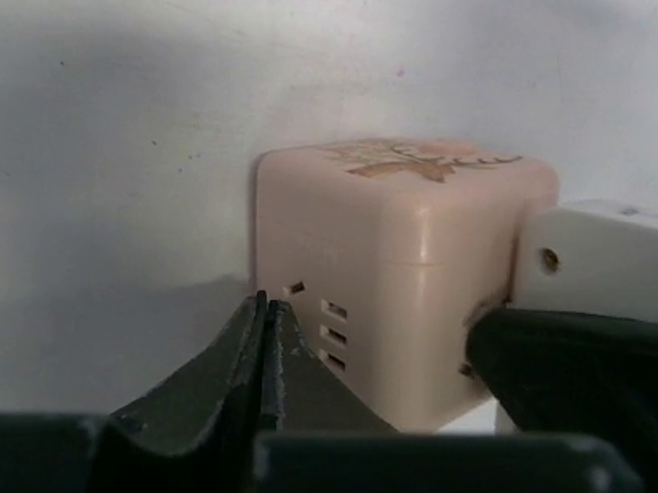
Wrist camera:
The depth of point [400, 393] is 0.133 m.
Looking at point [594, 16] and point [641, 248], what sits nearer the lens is point [641, 248].
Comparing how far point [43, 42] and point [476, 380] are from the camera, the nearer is point [43, 42].
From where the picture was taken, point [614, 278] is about 0.125 m away.
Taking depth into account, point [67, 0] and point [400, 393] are 0.104 m apart.
